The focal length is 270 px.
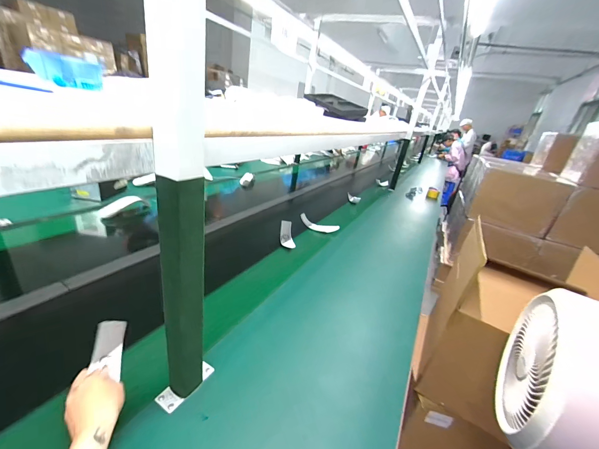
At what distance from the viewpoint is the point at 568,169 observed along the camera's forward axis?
151.6cm

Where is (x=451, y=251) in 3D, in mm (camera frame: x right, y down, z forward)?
(1318, 238, 2315)

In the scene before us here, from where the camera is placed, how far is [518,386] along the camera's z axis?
47.5 cm

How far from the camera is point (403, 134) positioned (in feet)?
6.562

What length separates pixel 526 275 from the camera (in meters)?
1.071

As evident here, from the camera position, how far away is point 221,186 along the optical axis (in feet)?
8.492

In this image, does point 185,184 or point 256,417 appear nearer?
point 185,184

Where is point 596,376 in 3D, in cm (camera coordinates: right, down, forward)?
(39.6, 20.3, 35.6)

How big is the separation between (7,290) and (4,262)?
0.125 metres

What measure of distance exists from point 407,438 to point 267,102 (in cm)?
221.4

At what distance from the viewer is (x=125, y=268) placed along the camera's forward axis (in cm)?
79.0

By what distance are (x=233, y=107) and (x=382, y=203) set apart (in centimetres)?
135.9

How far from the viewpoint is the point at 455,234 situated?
2.303 metres

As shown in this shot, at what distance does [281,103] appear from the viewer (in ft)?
6.773

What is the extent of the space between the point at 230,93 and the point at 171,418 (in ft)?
6.929

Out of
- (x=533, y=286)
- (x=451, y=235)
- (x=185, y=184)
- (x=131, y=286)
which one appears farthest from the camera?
(x=451, y=235)

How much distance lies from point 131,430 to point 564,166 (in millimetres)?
2215

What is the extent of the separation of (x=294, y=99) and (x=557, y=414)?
2111 mm

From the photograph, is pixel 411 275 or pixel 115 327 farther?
pixel 411 275

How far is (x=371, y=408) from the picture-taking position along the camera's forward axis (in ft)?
1.732

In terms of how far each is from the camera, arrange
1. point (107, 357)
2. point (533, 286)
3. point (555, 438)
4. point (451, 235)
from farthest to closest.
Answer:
point (451, 235), point (533, 286), point (107, 357), point (555, 438)

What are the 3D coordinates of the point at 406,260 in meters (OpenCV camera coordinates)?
(0.382, 0.129, 0.955)

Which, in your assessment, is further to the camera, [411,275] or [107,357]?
[411,275]
